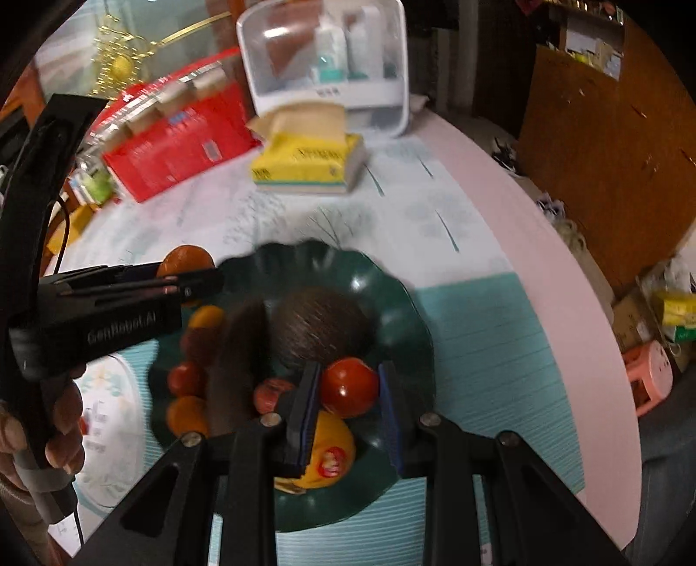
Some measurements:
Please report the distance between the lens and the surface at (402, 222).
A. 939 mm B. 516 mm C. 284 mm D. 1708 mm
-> C
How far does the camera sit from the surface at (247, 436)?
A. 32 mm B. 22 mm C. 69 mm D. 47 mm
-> C
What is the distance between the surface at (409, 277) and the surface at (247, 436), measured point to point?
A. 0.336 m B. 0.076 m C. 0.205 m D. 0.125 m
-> C
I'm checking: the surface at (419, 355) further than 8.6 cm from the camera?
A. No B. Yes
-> B
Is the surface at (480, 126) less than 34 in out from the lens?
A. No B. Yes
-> A
